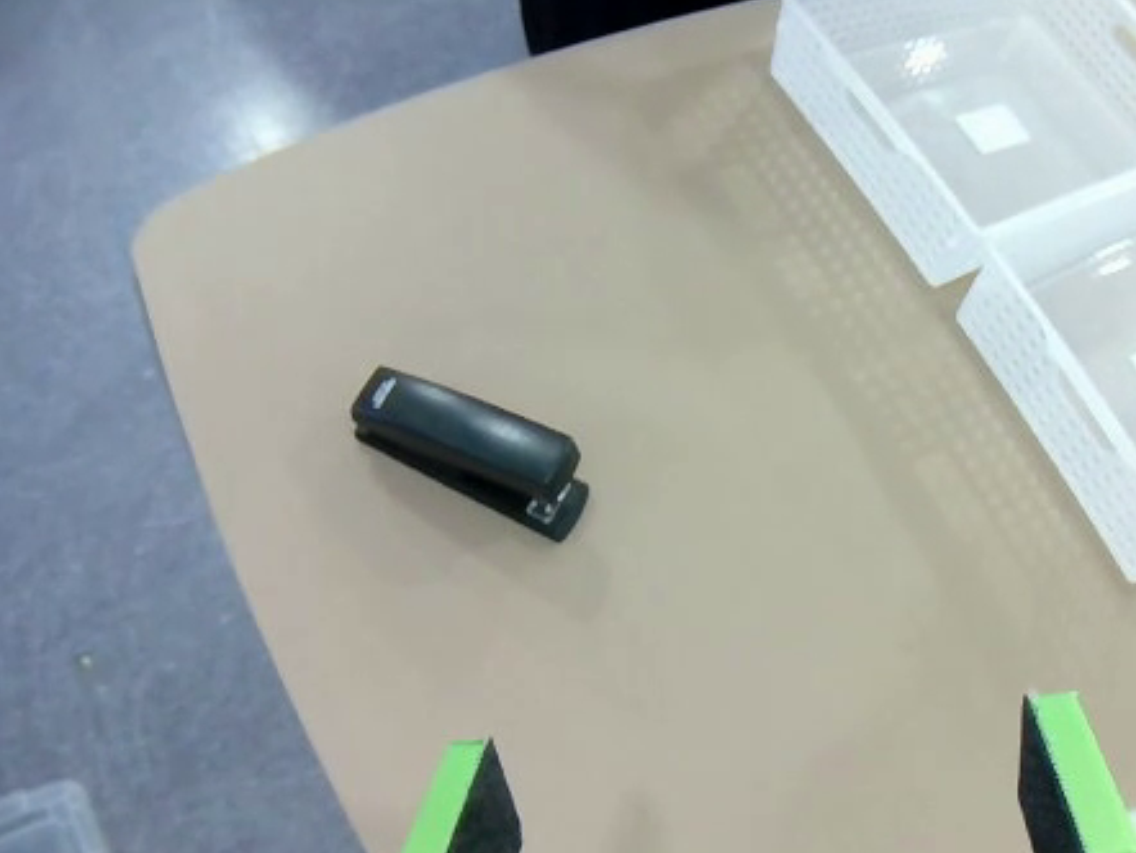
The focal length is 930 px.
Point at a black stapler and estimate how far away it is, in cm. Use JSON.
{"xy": [515, 463], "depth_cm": 40.4}
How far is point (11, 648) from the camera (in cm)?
119.3
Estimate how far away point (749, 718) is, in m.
0.44
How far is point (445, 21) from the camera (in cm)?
175.7
